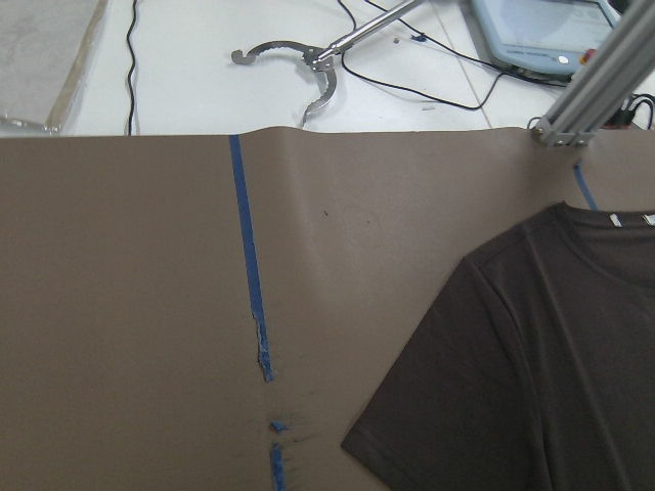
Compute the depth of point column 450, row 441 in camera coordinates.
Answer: It's about 385 mm away.
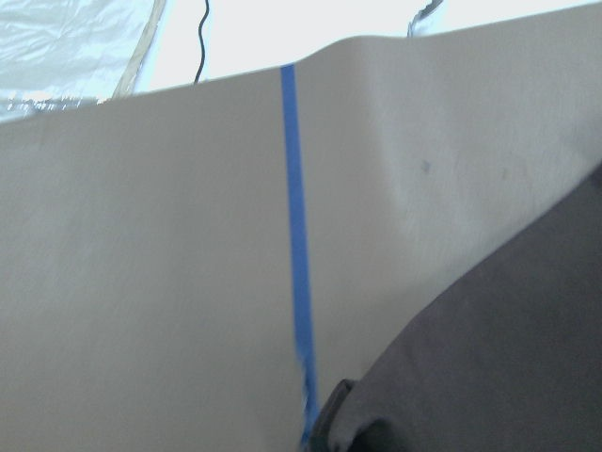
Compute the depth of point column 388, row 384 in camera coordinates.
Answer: It's about 193 mm away.
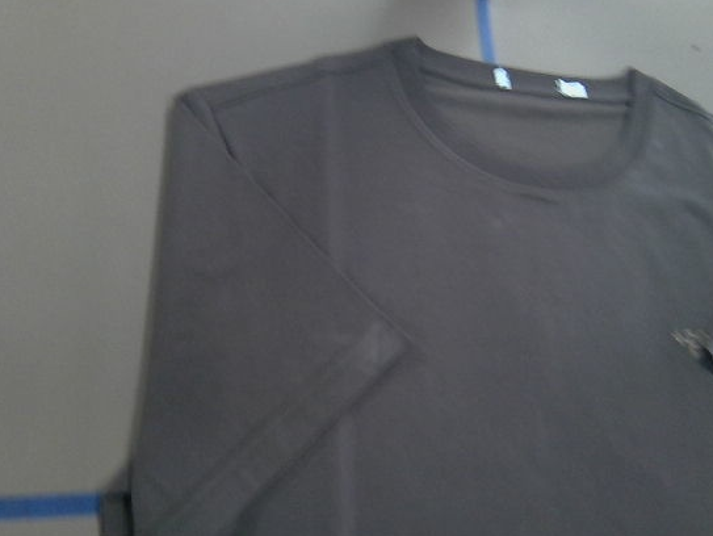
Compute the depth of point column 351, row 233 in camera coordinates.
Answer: It's about 354 mm away.
